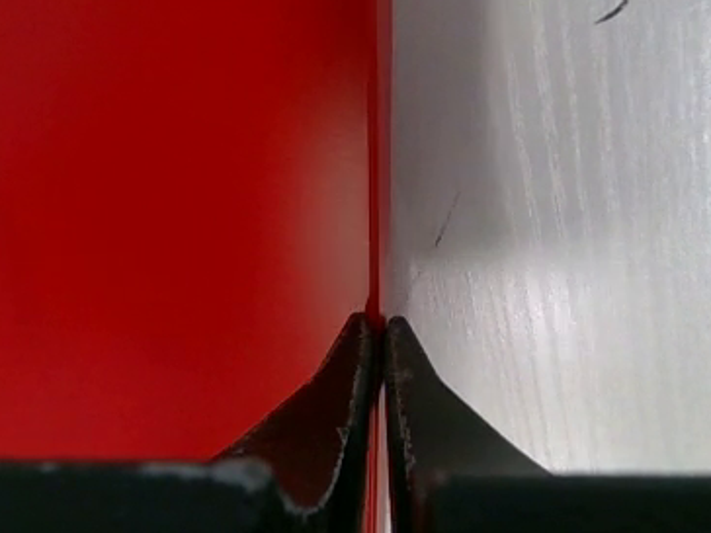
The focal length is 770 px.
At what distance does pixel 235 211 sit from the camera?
0.166m

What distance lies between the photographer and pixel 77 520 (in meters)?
0.034

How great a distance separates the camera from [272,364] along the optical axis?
18.3cm

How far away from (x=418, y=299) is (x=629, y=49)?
6.8cm

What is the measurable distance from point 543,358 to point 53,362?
0.405 ft

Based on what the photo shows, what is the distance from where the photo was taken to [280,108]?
0.501 ft

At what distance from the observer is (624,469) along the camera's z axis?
177 mm

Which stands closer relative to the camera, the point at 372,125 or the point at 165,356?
the point at 372,125

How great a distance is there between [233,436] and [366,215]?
0.239ft

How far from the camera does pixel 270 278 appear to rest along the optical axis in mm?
172

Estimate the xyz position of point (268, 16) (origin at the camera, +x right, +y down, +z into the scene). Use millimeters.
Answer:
(-16, -48, 144)

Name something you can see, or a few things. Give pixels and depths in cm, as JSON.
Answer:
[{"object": "flat red lid", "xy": [59, 123], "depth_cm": 16.6}]

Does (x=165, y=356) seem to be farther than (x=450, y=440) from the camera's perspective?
Yes

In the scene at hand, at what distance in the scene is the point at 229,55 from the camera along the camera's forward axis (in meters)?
0.150

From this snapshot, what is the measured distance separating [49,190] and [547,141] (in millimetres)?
111

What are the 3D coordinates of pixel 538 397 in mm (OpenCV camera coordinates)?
(42, 30, 174)

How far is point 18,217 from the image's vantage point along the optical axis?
0.595 feet

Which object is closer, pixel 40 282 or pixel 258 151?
pixel 258 151
